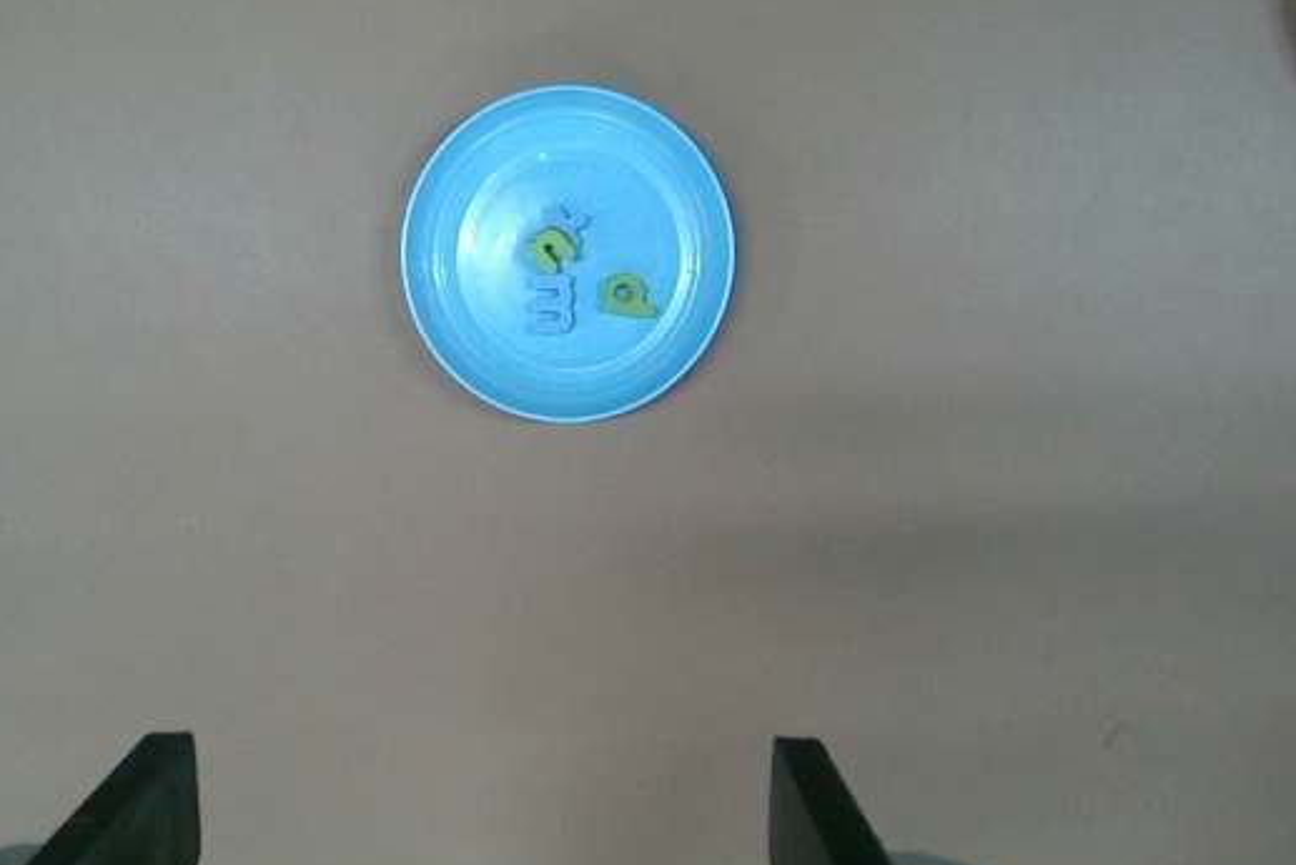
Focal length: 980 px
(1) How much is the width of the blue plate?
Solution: About 19.9 cm, judging by the image.
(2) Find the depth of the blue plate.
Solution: 59.6 cm from the camera.
